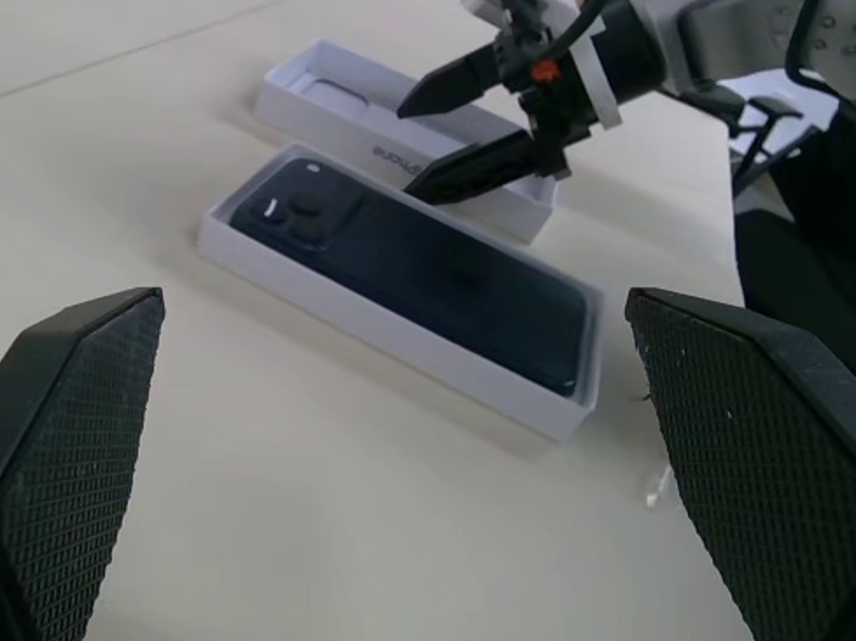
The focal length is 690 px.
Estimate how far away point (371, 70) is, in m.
0.435
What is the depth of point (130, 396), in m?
0.090
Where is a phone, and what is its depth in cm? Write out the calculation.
Pixel: (512, 312)
Edges: (258, 189), (582, 347)
Span in the image = sqrt((582 - 258)^2 + (347 - 189)^2) = 360 px
True span ≈ 15.5 cm
Depth = focal length * true span / span in the image = 690 * 15.5 / 360 = 29.7 cm
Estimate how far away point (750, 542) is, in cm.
7.2
